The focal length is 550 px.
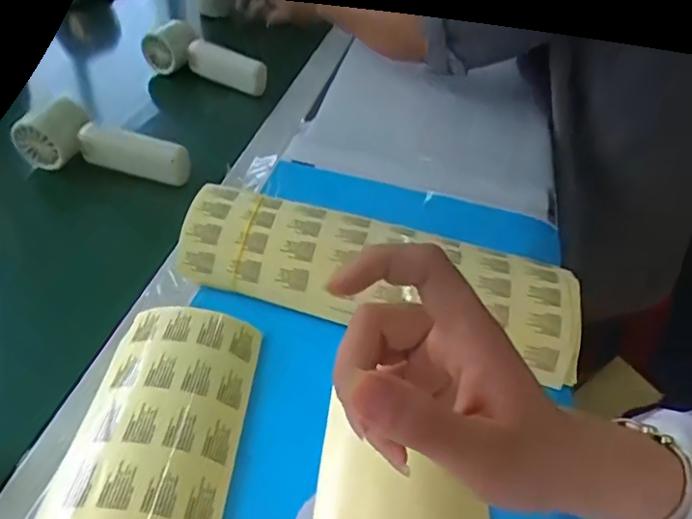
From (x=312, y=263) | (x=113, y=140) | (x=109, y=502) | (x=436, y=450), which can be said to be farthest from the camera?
(x=113, y=140)

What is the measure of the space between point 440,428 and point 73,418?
0.273 m

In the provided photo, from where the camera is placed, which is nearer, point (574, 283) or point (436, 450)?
point (436, 450)

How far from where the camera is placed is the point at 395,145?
1106mm

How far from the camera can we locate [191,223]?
0.433 metres

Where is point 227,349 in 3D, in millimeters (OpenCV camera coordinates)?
(-82, 62, 377)

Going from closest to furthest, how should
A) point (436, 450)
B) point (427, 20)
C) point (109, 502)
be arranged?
1. point (436, 450)
2. point (109, 502)
3. point (427, 20)

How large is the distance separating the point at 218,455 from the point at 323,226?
0.638 ft

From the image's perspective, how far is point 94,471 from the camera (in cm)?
30.4

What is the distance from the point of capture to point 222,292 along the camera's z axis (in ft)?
1.429

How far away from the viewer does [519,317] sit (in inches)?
15.90

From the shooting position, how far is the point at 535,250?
1.930ft

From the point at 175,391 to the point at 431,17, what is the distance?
1.893ft

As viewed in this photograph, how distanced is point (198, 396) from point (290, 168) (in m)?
0.307

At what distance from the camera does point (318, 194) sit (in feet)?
2.012

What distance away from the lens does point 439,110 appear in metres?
0.894

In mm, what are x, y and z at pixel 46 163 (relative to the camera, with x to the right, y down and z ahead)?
(-301, -97, 549)

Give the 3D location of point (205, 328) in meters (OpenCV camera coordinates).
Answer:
(-0.099, 0.048, 0.384)

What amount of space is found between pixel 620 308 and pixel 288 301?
115.1 centimetres

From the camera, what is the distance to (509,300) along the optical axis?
40.9 centimetres

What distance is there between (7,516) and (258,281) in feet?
0.702
